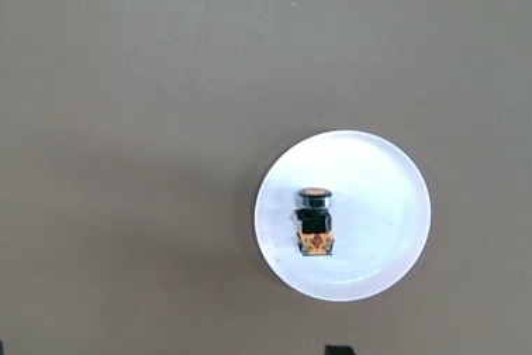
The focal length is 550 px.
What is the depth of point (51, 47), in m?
0.577
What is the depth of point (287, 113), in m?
0.580
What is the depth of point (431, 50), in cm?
56.7
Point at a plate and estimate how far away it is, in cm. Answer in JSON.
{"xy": [380, 210], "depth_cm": 58.6}
